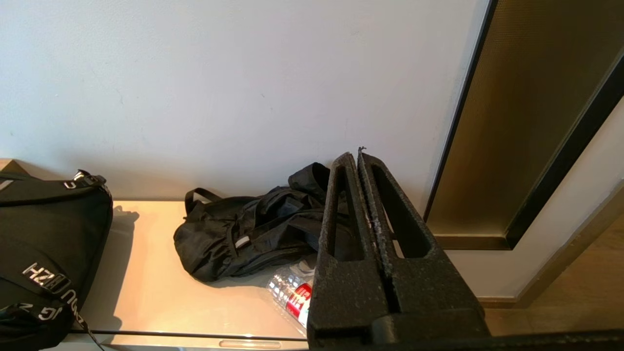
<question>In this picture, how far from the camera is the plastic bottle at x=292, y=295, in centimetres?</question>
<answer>59.8 centimetres.</answer>
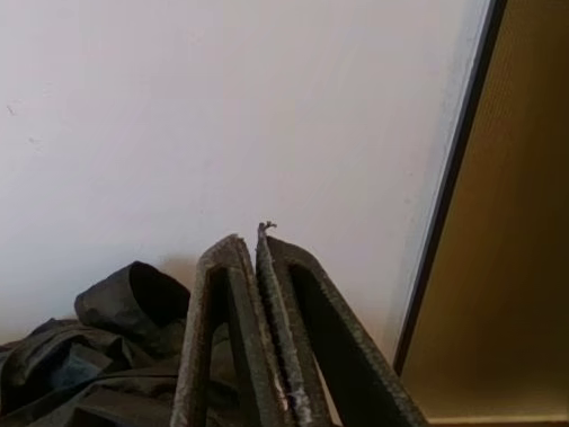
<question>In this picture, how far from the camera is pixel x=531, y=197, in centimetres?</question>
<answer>71.6 centimetres.</answer>
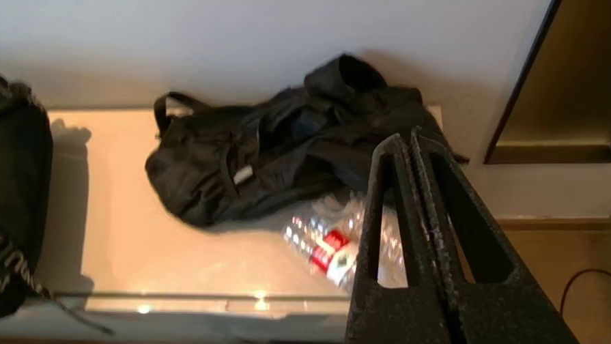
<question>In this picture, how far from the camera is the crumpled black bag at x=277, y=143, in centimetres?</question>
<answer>69.9 centimetres.</answer>
